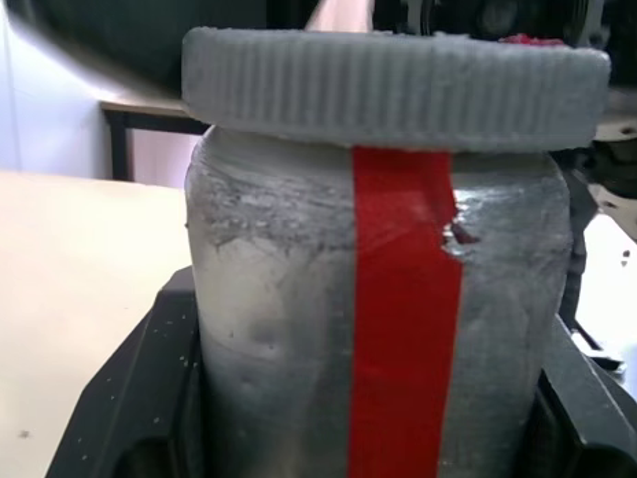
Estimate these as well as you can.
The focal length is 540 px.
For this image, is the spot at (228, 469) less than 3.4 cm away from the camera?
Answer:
Nope
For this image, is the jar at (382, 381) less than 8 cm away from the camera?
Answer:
Yep
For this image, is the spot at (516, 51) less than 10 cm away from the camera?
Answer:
Yep
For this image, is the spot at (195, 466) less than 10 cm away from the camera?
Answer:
Yep
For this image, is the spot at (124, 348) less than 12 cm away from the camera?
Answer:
Yep
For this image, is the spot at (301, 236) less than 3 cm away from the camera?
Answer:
Nope
